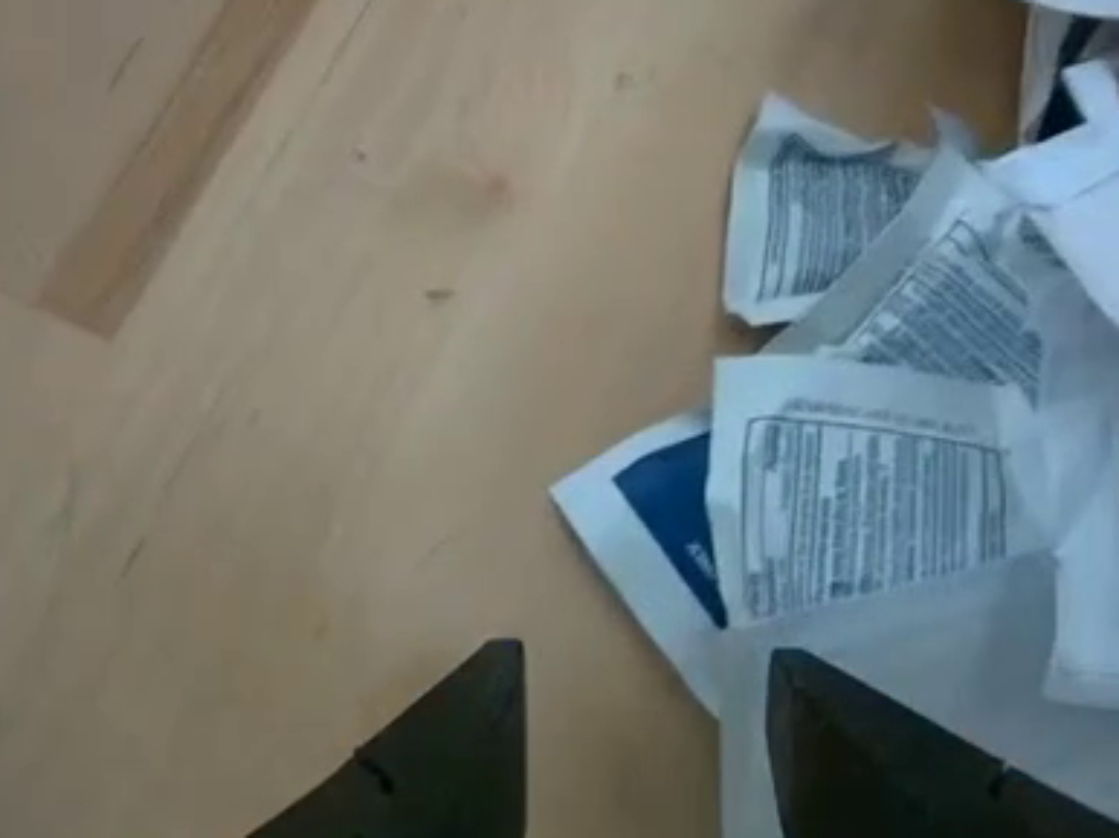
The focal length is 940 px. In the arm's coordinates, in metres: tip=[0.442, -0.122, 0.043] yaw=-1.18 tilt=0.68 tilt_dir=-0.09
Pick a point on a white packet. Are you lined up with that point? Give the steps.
White packet: at (856, 514)
Spot straight below the gripper: (588, 697)
Offset right in the image: about 0.029 m
Offset up in the image: about 0.024 m
Image right, in the arm's axes = (cos(yaw), sin(yaw)) = (cos(-1.18), sin(-1.18)) = (0.381, -0.925)
Image up, in the arm's axes = (-sin(yaw), cos(yaw)) = (0.925, 0.381)
Move = offset right * image right + offset up * image up = 0.029 * (0.381, -0.925) + 0.024 * (0.925, 0.381) = (0.033, -0.018) m
New position = tip + move = (0.442, -0.122) + (0.033, -0.018) = (0.475, -0.140) m
Distance to move = sqrt(0.033^2 + (-0.018)^2) = 0.038 m
Lined up (within 0.02 m)? 0.038 >= 0.02, so no
